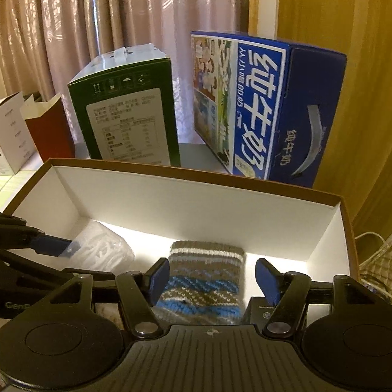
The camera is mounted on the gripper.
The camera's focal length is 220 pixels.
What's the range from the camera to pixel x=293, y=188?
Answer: 18.2 centimeters.
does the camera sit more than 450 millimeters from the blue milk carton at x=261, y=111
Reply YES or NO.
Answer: NO.
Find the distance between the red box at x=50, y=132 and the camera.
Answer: 37.0 centimeters.
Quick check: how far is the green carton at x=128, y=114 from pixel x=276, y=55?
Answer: 18.3 centimeters.
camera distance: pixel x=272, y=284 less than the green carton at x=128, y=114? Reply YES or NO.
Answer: YES.
